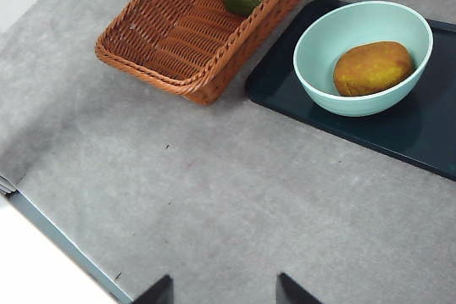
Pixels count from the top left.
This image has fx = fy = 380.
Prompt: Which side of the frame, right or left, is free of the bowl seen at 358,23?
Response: left

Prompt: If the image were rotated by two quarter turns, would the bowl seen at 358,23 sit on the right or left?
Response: left

